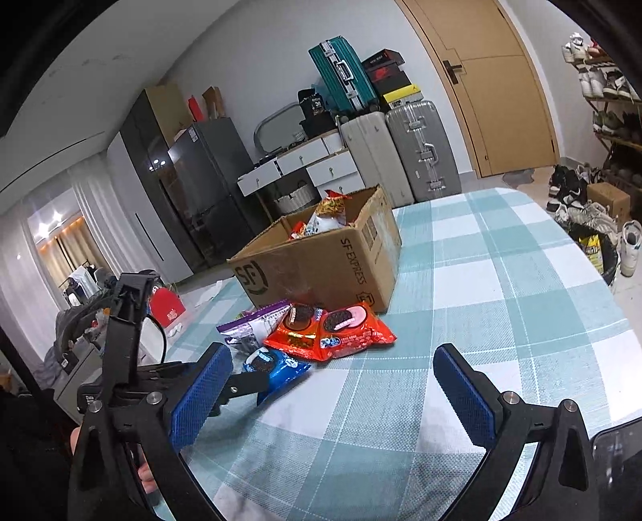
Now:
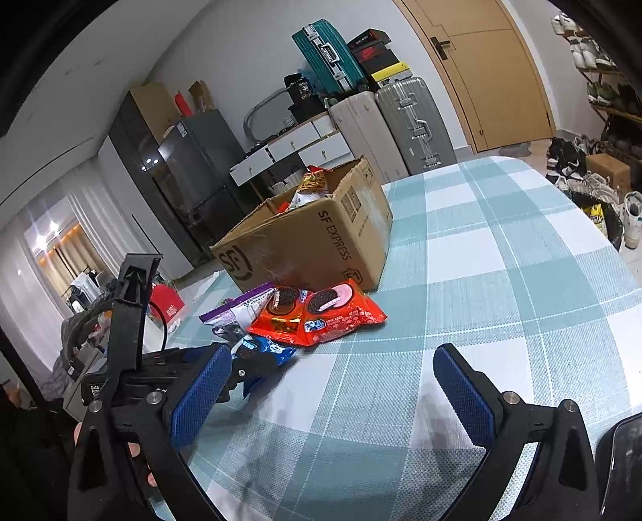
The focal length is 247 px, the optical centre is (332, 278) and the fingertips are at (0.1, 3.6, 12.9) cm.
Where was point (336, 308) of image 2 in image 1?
[350, 327]
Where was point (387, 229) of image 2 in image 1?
[397, 256]
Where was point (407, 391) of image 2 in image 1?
[413, 404]
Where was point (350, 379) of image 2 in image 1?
[361, 392]
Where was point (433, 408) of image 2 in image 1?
[437, 417]
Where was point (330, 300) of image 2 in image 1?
[345, 320]
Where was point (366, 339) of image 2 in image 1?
[376, 357]
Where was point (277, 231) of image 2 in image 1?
[298, 252]
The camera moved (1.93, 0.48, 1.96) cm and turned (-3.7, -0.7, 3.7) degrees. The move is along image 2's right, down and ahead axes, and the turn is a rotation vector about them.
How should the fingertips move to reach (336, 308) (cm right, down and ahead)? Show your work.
Same point in image 1: (350, 327)
Lens distortion: too large to triangulate
Estimated depth ≈ 20.7 cm
Right of the camera = (x − centre x) × depth ÷ focal length = (336 − 332) × 20.7 ÷ 247 = 0.3 cm
Down from the camera = (y − centre y) × depth ÷ focal length = (308 − 278) × 20.7 ÷ 247 = 2.5 cm
Offset = (right, down, depth) − fingertips = (0.3, 2.5, 20.7) − (0.1, 3.6, 12.9) = (0.2, -1.1, 7.8) cm
Between the fingers? no
